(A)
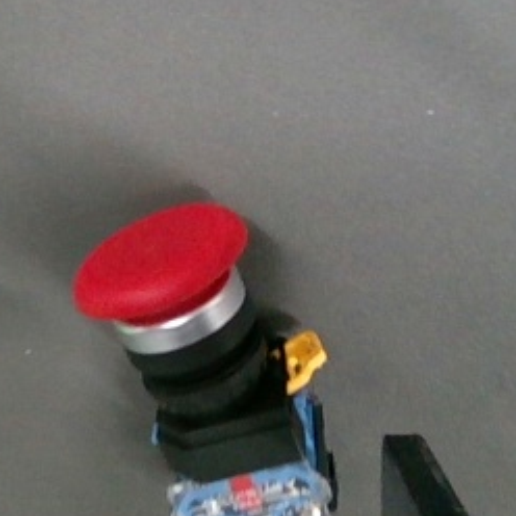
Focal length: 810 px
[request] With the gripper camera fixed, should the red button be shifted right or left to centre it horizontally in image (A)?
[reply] Right.
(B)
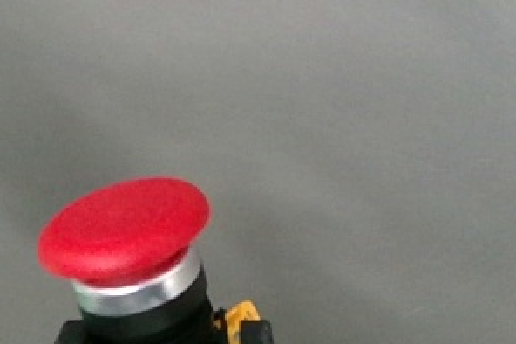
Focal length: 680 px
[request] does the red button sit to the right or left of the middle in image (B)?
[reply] Left.
